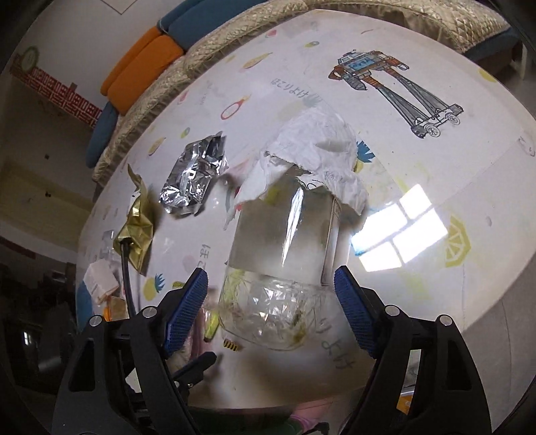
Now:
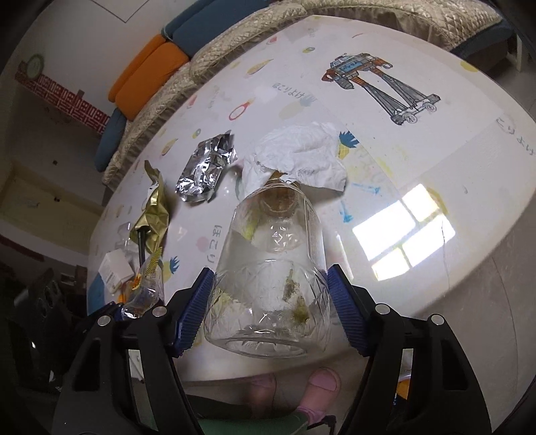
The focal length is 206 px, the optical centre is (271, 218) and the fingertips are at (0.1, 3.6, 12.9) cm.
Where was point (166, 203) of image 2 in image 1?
[151, 212]
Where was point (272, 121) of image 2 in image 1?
[270, 123]
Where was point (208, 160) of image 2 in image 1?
[196, 166]
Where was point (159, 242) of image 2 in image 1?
[143, 257]
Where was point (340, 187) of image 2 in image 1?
[359, 211]
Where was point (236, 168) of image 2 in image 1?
[227, 176]
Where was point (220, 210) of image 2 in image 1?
[208, 226]
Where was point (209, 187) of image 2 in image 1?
[196, 200]
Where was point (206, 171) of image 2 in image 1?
[192, 180]
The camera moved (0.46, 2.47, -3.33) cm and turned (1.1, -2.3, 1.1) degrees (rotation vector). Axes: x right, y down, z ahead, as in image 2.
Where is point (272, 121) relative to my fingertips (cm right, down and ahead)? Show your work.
Match in image 1: (270, 123)
Lens distortion: small
Without the rotation = (270, 123) rotated by (-1.1, 2.3, -1.1) degrees = (276, 128)
Parallax in y = 128 − 121 = 7 px, too small to triangulate
Depth ≈ 26.2 cm
Right of the camera ≈ 0.2 cm
Down from the camera ≈ -13.3 cm
From the fingertips = (right, down, depth) − fingertips = (0.2, -13.3, 26.2) − (0.1, 3.6, 12.9) = (0.1, -16.9, 13.3) cm
Between the fingers? no
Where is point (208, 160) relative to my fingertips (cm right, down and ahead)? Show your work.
Match in image 1: (196, 166)
Lens distortion: too large to triangulate
Depth ≈ 27.3 cm
Right of the camera ≈ -8.8 cm
Down from the camera ≈ -8.1 cm
From the fingertips = (right, down, depth) − fingertips = (-8.8, -8.1, 27.3) − (0.1, 3.6, 12.9) = (-8.9, -11.7, 14.4) cm
Between the fingers? no
